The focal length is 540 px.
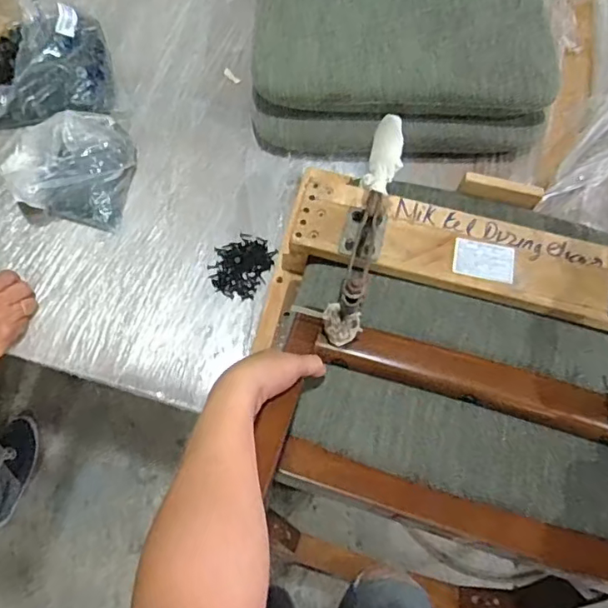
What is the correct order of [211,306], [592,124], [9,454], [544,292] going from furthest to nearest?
[9,454] > [592,124] > [211,306] > [544,292]

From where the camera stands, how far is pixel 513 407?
0.641 meters

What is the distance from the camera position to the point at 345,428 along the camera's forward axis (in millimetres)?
635

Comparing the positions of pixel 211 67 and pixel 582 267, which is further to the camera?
pixel 211 67

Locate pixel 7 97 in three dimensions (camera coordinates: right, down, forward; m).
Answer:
(-0.475, -0.330, 0.806)

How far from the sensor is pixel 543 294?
66.9 cm

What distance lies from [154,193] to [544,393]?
0.593 metres

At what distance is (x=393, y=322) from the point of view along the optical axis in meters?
0.680

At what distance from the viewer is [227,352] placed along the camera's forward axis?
732mm

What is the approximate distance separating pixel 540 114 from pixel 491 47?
0.124m

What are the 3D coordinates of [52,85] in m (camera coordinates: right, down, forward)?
(-0.410, -0.354, 0.821)

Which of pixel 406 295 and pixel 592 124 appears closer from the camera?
pixel 406 295

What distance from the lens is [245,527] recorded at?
42.0 centimetres

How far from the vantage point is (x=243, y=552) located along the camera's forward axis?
40.6 cm

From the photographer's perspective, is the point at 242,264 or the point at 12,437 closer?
the point at 242,264

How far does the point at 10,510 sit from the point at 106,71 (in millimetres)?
1091

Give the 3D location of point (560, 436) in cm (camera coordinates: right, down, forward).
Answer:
(28.0, 14.5, 63.6)

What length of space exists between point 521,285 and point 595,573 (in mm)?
311

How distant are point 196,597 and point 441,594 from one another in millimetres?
600

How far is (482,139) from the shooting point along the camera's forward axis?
2.671ft

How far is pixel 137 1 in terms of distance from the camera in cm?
96.3

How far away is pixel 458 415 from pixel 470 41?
1.722 ft

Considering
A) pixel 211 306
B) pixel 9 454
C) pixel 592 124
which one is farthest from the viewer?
pixel 9 454
